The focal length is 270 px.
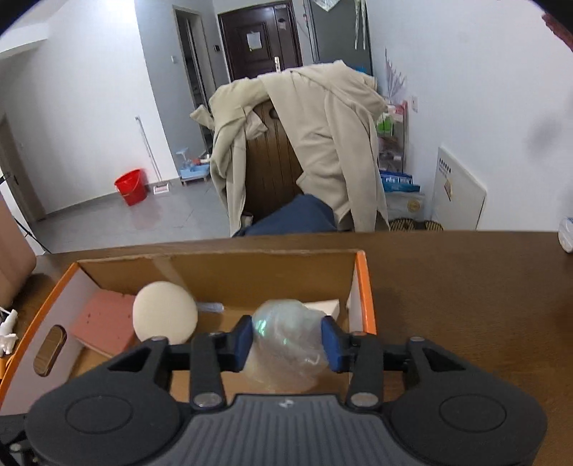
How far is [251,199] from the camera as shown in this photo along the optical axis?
2.715 ft

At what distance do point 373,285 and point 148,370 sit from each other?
9.01 inches

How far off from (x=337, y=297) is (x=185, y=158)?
2.65 m

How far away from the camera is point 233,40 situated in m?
3.02

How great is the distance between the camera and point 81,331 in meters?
0.21

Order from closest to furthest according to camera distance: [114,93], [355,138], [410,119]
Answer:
[355,138]
[410,119]
[114,93]

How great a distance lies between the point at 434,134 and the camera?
3.242ft

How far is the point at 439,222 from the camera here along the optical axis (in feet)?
3.41

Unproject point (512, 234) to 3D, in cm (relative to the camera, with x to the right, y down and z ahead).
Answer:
(31.5, -3.5, 27.4)

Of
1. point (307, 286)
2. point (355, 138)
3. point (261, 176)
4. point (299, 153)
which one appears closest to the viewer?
point (307, 286)

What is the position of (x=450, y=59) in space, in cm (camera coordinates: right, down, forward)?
(60.1, -74.2, 63.5)

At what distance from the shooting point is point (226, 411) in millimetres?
51

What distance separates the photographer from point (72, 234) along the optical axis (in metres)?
2.23

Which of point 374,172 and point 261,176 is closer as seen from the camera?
point 374,172

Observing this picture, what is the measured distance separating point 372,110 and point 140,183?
8.162ft

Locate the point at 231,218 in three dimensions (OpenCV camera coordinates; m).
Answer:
(-0.185, -0.134, 0.856)

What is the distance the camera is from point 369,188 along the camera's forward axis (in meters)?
0.72

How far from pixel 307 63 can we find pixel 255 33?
0.96 meters

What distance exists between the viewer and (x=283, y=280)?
0.22 m

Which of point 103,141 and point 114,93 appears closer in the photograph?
point 114,93

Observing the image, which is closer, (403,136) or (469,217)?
(469,217)

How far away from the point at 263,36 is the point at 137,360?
449.2 centimetres

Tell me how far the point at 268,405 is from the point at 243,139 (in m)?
0.78
